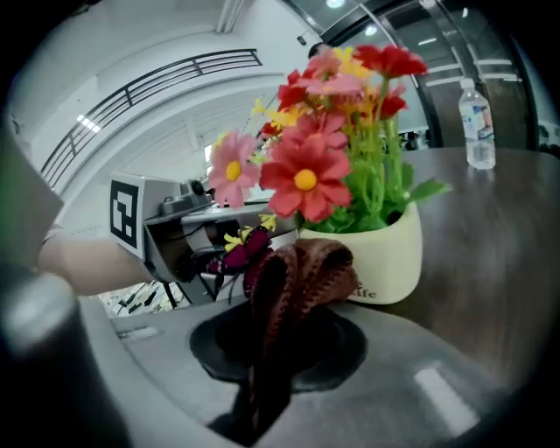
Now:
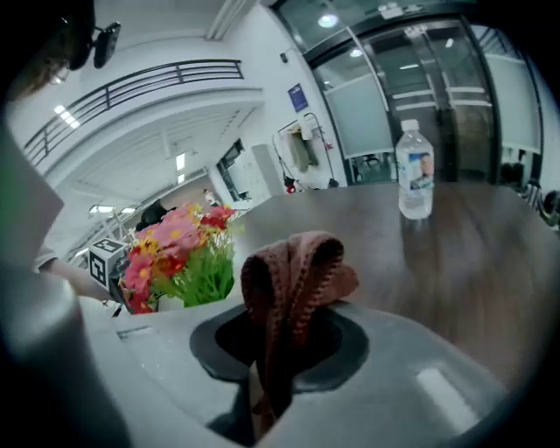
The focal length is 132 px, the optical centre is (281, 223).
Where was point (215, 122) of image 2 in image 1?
[239, 110]
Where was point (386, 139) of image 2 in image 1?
[419, 116]
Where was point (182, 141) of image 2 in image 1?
[208, 133]
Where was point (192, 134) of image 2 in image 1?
[217, 125]
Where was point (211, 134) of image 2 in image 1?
[235, 124]
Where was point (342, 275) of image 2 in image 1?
on the gripper
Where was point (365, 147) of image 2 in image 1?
[398, 125]
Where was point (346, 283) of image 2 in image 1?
on the gripper
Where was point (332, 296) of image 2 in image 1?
on the gripper
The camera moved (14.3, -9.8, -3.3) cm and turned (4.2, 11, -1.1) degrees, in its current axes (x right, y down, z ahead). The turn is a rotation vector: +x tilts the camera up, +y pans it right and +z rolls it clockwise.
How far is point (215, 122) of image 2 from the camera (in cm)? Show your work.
Same point in image 1: (239, 110)
Lens distortion: too large to triangulate
Depth by eye ≈ 249.8 cm
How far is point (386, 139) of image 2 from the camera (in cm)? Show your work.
Same point in image 1: (419, 116)
Lens distortion: too large to triangulate
Depth by eye ≈ 145.9 cm
